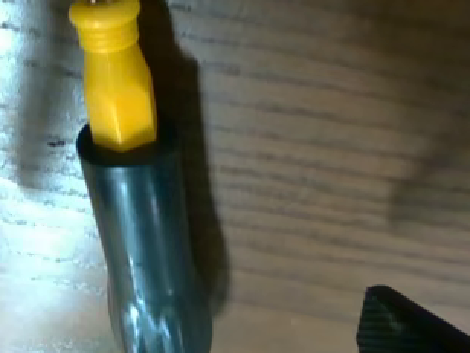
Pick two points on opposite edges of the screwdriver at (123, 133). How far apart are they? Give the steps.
Real size ≈ 1.7 cm
Edge pixels: (77, 143), (173, 124)
Size in the image = √((173 - 77)² + (143 - 124)²) = 98 px
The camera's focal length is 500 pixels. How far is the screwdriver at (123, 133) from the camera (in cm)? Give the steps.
Distance from the camera = focal length · real size / size in the image = 500 · 1.7 / 98 = 8.7 cm
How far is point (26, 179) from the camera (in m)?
0.108
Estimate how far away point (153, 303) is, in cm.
9.9
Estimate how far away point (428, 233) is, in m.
0.109
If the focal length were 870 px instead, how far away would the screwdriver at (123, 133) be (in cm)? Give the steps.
Distance from the camera = focal length · real size / size in the image = 870 · 1.7 / 98 = 15.1 cm
